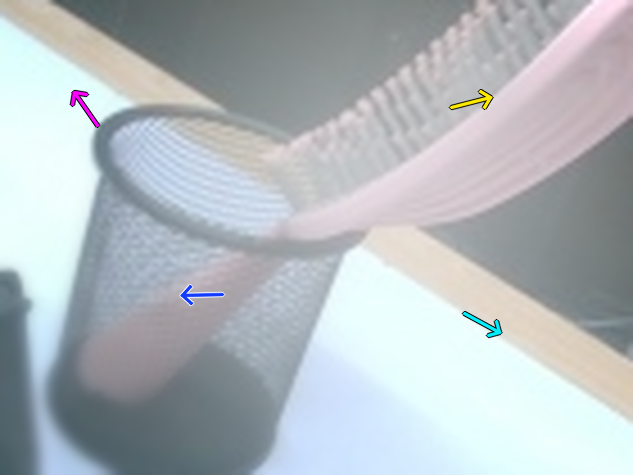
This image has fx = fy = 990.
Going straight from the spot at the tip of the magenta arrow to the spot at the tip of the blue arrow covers 31.5 centimetres.
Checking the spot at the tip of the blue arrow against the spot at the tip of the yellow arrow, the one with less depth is the spot at the tip of the yellow arrow.
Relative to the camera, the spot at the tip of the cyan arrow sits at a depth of 52.1 centimetres.
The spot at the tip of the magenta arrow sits 57.1 centimetres from the camera.
